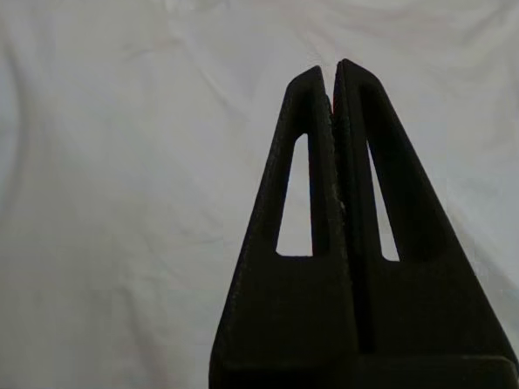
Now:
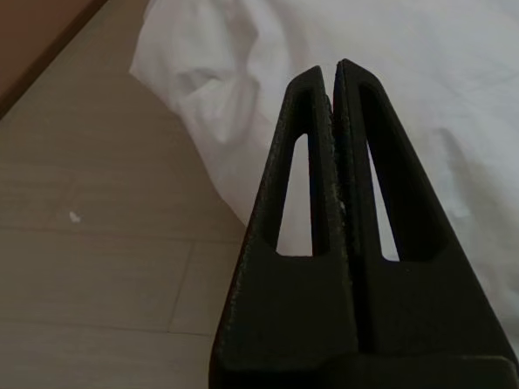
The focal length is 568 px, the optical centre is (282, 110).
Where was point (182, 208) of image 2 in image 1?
hidden
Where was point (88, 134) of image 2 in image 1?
out of view
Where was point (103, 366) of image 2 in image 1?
out of view
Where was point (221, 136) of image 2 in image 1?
out of view
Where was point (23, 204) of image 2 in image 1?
out of view
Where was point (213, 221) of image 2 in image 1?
hidden
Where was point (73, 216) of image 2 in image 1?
out of view
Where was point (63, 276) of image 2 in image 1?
out of view
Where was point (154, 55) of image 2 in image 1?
out of view
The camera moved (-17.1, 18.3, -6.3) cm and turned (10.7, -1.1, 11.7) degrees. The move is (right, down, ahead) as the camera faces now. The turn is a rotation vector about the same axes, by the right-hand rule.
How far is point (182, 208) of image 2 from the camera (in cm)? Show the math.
Same point in image 1: hidden, so can't triangulate
Depth ≈ 111.0 cm
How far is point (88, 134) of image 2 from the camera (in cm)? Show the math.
Same point in image 1: out of view, so can't triangulate
Depth ≈ 131.6 cm
